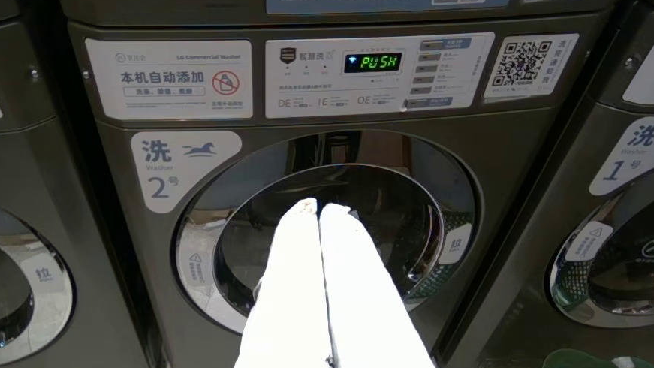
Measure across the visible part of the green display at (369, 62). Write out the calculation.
True size ~ 6.9 cm
Edges: (344, 63), (400, 62)
Size in pixels = sqrt((400 - 344)**2 + (63 - 62)**2) = 56 px
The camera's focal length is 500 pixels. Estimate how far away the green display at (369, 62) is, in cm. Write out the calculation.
Distance = focal length * true size / size in pixels = 500 * 6.9 / 56 = 61.6 cm
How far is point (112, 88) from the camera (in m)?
0.603
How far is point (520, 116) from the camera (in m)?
0.705
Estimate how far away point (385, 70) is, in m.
0.610
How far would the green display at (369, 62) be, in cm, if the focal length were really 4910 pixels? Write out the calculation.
Distance = focal length * true size / size in pixels = 4910 * 6.9 / 56 = 605.0 cm
